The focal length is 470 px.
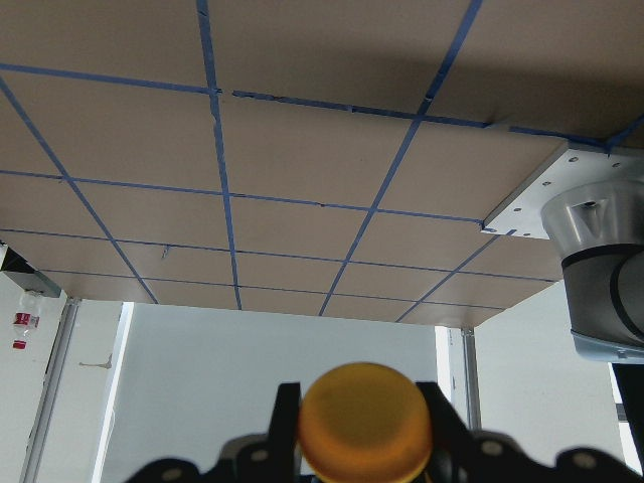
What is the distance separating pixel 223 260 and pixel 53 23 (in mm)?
619

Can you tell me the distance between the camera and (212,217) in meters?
0.82

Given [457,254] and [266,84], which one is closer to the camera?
[266,84]

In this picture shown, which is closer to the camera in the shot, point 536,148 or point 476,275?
point 536,148

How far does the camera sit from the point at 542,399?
231.2 cm

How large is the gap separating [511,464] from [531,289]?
3.639 feet

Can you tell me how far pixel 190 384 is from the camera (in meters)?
2.28

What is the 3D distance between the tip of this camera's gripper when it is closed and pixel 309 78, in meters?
0.41

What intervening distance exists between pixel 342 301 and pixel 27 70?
91.7 cm

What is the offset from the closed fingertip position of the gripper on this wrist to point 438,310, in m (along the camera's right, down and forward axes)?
(0.309, 0.136, 1.156)

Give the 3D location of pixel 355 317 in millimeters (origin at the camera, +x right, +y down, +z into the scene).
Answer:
(96, 230, 1419)

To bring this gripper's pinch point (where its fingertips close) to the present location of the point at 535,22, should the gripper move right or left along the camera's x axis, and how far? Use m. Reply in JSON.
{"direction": "right", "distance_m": 0.181}

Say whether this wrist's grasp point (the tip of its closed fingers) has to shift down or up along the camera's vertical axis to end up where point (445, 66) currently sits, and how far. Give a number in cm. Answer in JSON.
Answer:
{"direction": "up", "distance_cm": 23.6}

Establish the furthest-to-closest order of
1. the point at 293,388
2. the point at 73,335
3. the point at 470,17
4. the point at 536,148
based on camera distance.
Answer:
the point at 73,335, the point at 536,148, the point at 470,17, the point at 293,388

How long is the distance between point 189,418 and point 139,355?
1.321 feet

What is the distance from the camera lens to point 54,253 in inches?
39.74

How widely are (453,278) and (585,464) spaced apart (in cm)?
99.2

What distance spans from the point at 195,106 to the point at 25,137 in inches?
10.06

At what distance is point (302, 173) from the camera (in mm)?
677

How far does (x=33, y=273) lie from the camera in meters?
1.19

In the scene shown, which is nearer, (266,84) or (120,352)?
(266,84)

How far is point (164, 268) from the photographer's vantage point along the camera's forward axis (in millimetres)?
1072

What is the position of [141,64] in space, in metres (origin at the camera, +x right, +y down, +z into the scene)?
(-0.192, -0.186, 0.492)

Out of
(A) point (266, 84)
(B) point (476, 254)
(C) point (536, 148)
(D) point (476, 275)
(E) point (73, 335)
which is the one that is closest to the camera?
(A) point (266, 84)

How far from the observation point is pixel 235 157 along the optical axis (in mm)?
645

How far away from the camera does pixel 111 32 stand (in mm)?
454

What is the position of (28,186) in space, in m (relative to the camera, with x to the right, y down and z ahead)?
(-0.471, -0.088, 0.743)
